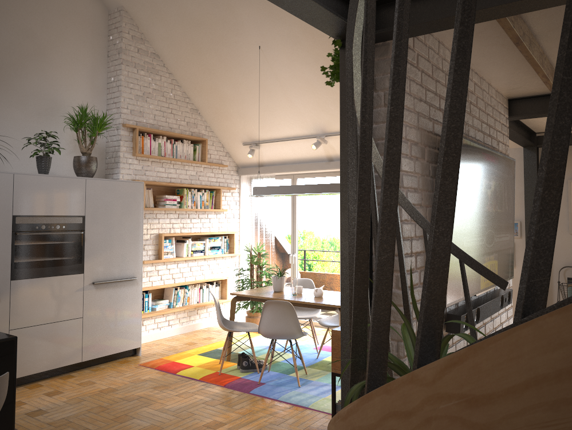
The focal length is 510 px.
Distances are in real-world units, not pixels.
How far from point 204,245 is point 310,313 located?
2.12 meters

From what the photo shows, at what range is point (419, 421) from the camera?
0.82 meters

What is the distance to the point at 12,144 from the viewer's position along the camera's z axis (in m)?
5.47

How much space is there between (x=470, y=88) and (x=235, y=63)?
3.89 meters

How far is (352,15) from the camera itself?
4.25 ft

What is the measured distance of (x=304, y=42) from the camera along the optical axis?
564 cm

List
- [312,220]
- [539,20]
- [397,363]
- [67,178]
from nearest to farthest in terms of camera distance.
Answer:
[397,363]
[539,20]
[67,178]
[312,220]

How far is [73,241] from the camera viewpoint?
17.1ft

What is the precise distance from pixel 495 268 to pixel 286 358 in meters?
3.17

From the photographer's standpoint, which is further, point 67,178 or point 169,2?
point 169,2

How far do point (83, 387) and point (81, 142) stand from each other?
2.60 m

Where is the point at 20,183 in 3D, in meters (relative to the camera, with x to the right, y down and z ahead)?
(-2.49, -0.29, 4.76)

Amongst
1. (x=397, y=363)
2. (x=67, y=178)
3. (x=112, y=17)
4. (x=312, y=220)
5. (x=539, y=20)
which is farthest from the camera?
(x=312, y=220)

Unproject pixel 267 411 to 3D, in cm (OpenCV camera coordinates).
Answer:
(-15, 160, 423)

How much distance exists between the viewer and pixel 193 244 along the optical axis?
23.9ft

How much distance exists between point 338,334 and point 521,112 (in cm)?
235

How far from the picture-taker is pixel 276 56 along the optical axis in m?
5.95

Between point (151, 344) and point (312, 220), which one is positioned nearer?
point (151, 344)

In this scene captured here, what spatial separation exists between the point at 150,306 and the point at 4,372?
3819 millimetres

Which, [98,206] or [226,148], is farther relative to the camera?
[226,148]

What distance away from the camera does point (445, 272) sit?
35.5 inches

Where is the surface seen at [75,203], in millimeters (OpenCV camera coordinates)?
(-2157, -116, 5219)

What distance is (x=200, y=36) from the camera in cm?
616
